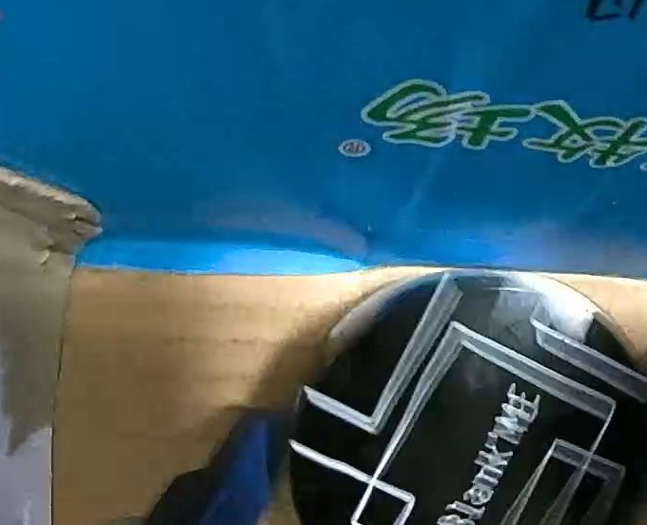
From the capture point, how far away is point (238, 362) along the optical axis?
0.141 metres

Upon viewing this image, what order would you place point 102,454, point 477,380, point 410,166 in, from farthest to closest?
point 102,454, point 477,380, point 410,166

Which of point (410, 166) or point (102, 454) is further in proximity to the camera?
point (102, 454)

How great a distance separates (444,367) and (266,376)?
0.045 metres

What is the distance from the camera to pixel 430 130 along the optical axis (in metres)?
0.078

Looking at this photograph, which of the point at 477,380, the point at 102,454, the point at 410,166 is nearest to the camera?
the point at 410,166

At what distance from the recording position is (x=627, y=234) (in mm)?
104

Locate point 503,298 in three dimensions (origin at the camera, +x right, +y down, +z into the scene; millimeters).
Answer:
(38, 8, 118)

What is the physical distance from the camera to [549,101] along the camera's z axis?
0.223ft

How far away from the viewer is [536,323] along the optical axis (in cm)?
11.9

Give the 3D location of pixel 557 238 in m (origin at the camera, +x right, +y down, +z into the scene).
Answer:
(0.046, -0.005, 0.108)

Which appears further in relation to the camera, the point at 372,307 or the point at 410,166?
the point at 372,307

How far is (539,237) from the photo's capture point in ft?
0.357

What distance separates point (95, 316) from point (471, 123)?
105 millimetres

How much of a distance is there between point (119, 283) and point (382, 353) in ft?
0.219

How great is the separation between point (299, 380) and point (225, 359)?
1.9cm

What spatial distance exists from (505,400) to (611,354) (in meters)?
0.027

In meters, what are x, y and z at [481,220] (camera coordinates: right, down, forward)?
(0.029, -0.008, 0.104)

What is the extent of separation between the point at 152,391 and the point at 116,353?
0.043 ft

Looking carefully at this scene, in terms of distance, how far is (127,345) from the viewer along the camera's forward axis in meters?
0.141

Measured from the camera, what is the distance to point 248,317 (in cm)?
13.9

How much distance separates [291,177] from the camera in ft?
0.314

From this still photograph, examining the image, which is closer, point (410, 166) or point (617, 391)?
point (410, 166)
